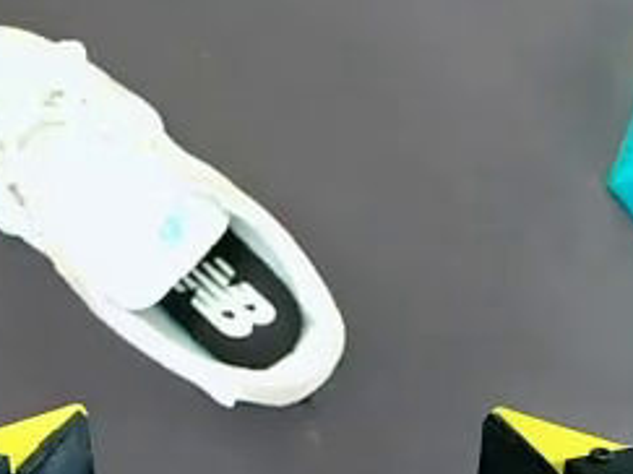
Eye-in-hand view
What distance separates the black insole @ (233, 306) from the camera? 29.4 centimetres
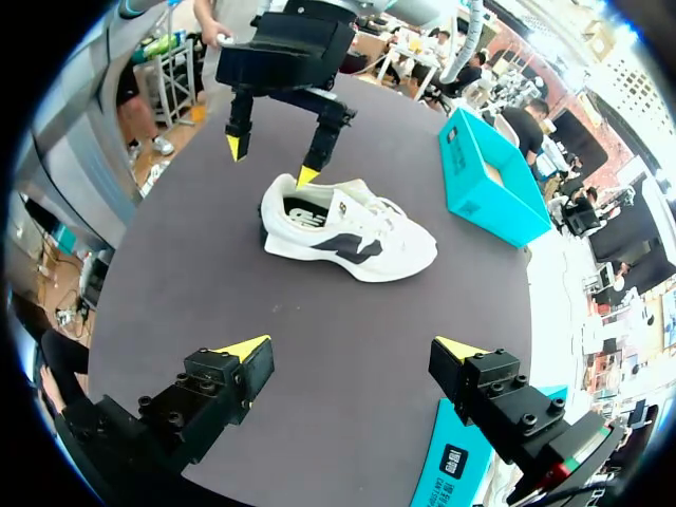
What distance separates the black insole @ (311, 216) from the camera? 33.0 centimetres
